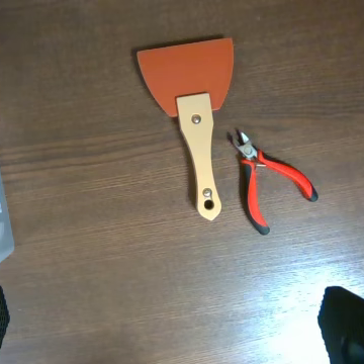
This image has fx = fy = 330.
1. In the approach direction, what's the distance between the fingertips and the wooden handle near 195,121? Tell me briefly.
Approximately 10.3 inches.
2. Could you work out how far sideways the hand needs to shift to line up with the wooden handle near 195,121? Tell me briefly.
Best guess: 1.4 inches to the right.
